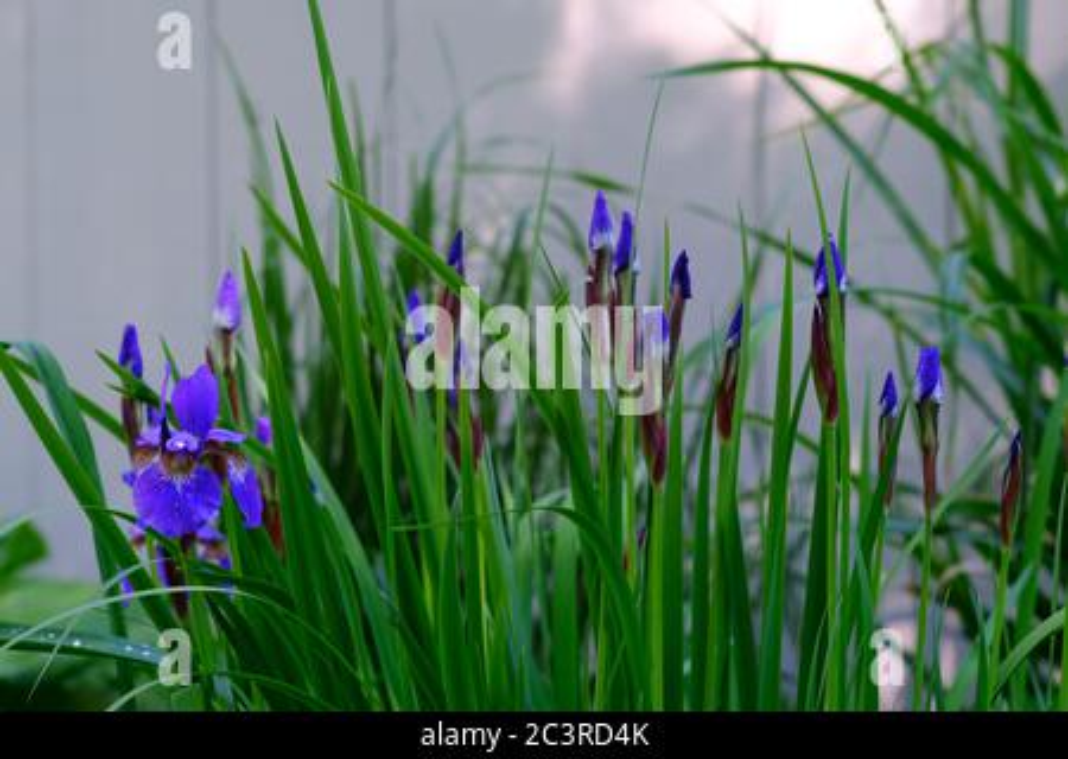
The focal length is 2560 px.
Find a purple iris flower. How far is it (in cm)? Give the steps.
Location: (191, 466)
Edges: (181, 537), (202, 366)
Span in the image = sqrt((202 - 181)^2 + (537 - 366)^2) = 172 px
Actual span ≈ 7.0 cm
Distance from the camera = focal length * actual span / span in the image = 2560 * 7.0 / 172 = 104.2 cm
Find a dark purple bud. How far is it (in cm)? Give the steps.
Location: (929, 418)
Edges: (929, 347), (929, 513)
Span in the image = 513 - 347 = 166 px
Actual span ≈ 6.6 cm
Distance from the camera = focal length * actual span / span in the image = 2560 * 6.6 / 166 = 101.8 cm
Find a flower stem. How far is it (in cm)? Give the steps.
Location: (922, 617)
Edges: (917, 710), (929, 511)
Span in the image = sqrt((929 - 917)^2 + (710 - 511)^2) = 199 px
Actual span ≈ 8.3 cm
Distance from the camera = focal length * actual span / span in the image = 2560 * 8.3 / 199 = 106.8 cm
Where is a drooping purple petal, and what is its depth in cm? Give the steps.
Location: (176, 499)
Edges: (134, 499), (221, 499)
Span in the image = 221 - 134 = 87 px
Actual span ≈ 3.6 cm
Distance from the camera = focal length * actual span / span in the image = 2560 * 3.6 / 87 = 105.9 cm
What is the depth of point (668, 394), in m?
1.018
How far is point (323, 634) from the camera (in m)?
1.053
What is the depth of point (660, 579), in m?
1.048
